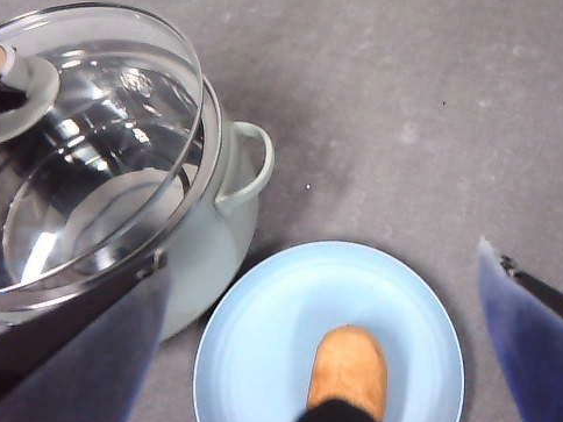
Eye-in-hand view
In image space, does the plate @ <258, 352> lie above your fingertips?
no
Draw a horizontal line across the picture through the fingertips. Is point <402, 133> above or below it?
above
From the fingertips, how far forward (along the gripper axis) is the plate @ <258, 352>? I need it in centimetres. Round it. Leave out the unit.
22
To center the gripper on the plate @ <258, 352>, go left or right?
left
